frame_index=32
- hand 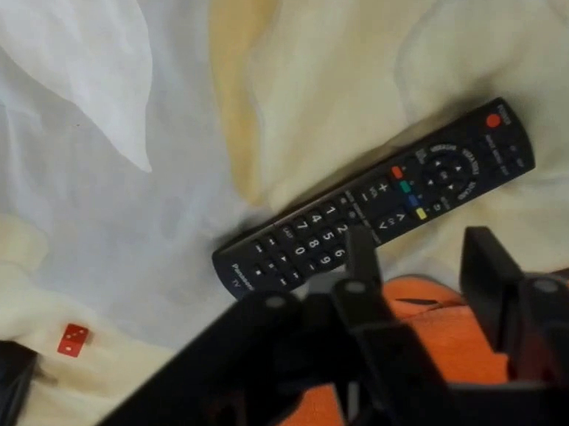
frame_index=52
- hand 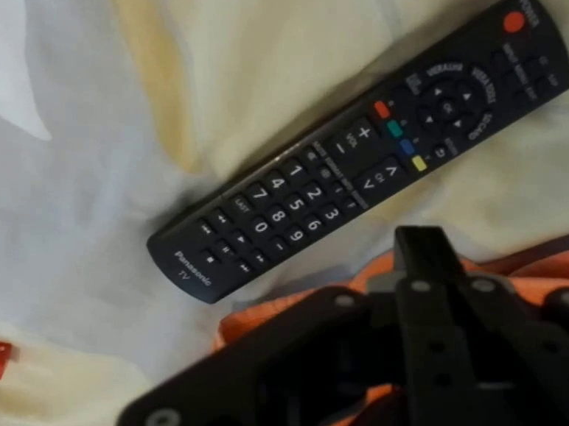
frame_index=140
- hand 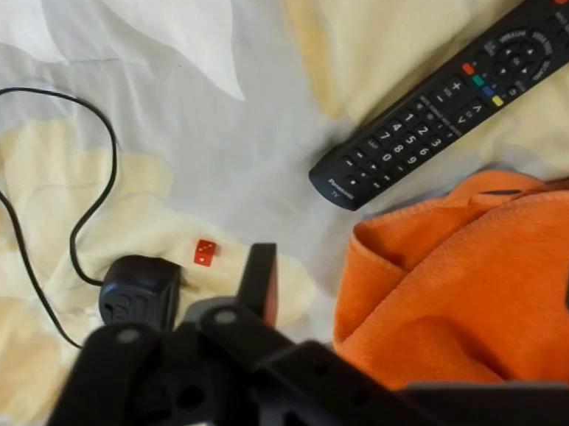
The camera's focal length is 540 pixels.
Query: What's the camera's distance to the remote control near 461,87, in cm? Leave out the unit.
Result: 33.3
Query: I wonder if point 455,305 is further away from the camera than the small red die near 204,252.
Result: no
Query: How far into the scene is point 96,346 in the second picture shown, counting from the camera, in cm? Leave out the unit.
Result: 31.9
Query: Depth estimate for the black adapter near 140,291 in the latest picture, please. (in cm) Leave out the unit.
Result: 47.8
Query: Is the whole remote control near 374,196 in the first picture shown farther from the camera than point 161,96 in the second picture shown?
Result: yes
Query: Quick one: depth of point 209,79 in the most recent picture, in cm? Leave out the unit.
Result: 39.1
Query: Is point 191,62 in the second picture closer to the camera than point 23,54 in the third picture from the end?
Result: yes
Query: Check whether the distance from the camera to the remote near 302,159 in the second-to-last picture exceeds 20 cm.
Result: yes
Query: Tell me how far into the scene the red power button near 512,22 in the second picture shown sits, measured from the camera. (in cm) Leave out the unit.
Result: 21.2
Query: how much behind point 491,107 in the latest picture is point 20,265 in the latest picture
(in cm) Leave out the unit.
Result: 20.2
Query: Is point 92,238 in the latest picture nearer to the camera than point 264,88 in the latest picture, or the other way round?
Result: point 264,88 in the latest picture
